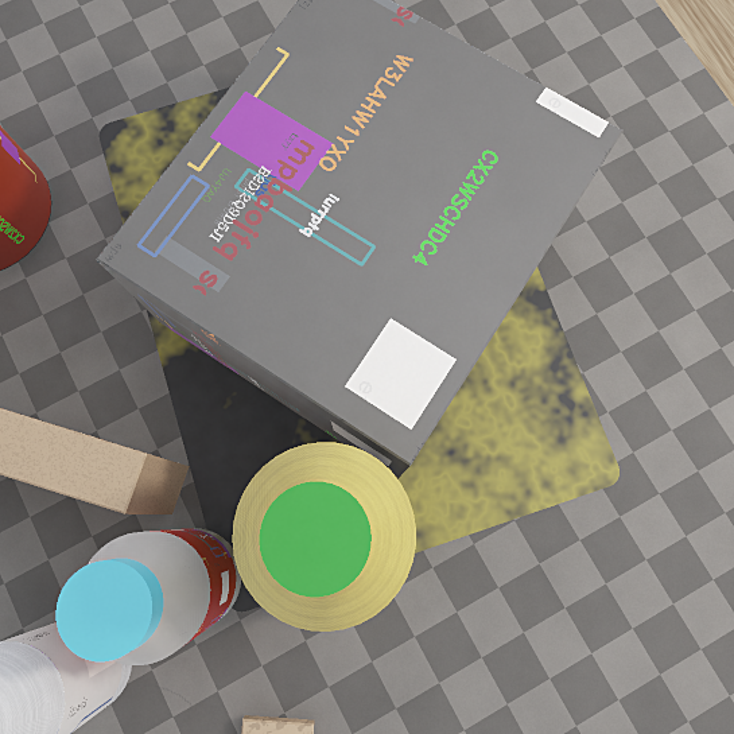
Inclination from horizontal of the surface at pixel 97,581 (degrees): 0°
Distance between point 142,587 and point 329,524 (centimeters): 7 cm
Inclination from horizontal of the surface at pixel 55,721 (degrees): 90°
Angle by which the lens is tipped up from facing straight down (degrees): 12°
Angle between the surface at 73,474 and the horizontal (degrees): 0°
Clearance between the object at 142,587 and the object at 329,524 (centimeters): 2 cm
